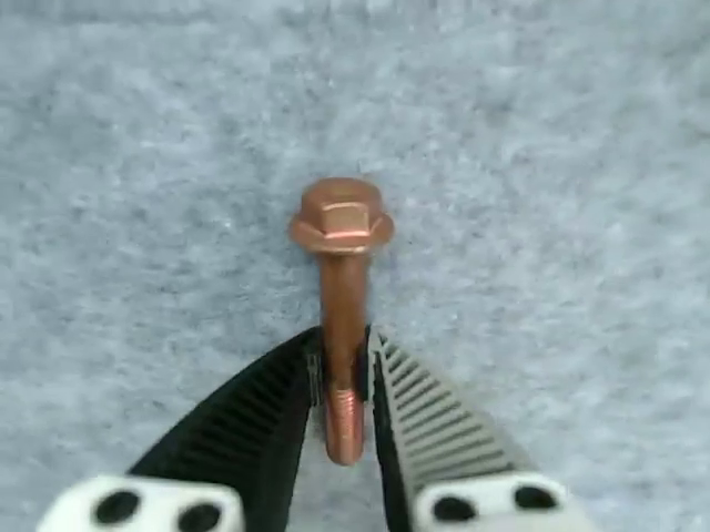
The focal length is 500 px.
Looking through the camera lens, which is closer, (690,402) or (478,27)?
(478,27)

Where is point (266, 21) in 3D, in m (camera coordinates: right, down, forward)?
(-0.016, -0.044, 0.091)

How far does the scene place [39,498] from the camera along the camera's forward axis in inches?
5.67

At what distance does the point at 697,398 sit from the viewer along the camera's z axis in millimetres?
131

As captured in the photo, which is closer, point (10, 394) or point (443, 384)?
point (443, 384)

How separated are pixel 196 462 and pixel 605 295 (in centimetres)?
9.4

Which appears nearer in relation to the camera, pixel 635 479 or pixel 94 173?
pixel 94 173

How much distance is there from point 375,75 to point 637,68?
49 mm

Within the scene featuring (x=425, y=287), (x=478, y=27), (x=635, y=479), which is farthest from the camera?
(x=635, y=479)

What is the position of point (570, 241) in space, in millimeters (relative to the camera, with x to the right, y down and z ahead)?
(47, -5, 110)

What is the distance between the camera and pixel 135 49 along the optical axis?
93 mm

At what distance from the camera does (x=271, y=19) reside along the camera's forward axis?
91mm

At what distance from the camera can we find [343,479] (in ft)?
0.468

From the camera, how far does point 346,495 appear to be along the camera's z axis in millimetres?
145

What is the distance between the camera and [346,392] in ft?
0.402

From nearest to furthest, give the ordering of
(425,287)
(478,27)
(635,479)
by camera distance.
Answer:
(478,27)
(425,287)
(635,479)

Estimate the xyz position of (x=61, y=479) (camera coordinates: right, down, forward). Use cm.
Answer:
(-8.2, 6.0, 14.1)

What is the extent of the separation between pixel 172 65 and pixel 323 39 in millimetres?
29

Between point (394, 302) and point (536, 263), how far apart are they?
0.109ft

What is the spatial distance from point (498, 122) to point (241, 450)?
3.06 inches

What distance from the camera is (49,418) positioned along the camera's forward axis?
0.429 ft

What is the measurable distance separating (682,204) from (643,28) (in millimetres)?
38

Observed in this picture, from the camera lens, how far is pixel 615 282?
115 millimetres
